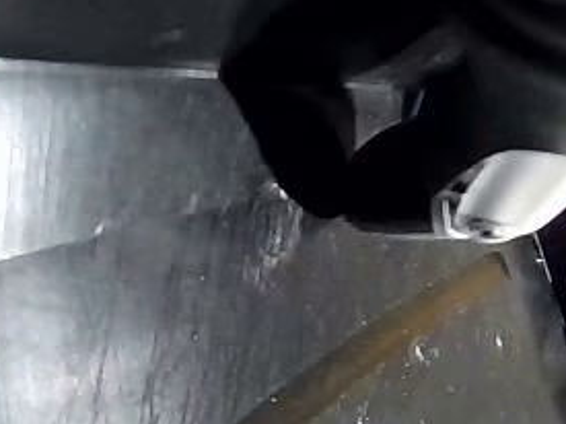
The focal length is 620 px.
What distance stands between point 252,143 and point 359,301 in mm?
38

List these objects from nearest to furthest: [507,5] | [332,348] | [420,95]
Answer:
1. [507,5]
2. [420,95]
3. [332,348]

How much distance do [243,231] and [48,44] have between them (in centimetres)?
4.2

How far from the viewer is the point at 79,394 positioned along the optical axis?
7.8 centimetres

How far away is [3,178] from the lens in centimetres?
7.6

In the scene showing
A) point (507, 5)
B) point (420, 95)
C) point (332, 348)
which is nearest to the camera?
point (507, 5)

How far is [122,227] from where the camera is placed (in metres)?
0.090

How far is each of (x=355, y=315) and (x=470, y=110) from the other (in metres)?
0.059

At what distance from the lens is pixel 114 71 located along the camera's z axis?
9.0 cm

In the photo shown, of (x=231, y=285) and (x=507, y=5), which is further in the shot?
(x=231, y=285)

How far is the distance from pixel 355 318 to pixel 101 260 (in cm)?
5.4

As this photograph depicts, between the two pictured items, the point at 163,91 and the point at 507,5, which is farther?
the point at 163,91

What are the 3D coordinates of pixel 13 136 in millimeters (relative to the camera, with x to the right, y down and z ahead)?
(-35, -10, 78)

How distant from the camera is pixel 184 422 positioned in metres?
0.088

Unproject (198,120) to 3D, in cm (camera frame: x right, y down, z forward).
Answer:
(-1.3, -1.4, 10.0)

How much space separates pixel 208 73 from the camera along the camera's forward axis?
0.333ft

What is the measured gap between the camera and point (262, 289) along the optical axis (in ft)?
0.342

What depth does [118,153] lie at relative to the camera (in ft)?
0.291

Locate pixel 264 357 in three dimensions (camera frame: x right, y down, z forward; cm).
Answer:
(-0.3, 2.4, 10.2)

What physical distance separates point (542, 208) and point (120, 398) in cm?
5.6

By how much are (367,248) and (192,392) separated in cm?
4.9

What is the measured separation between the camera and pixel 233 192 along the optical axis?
0.103 m
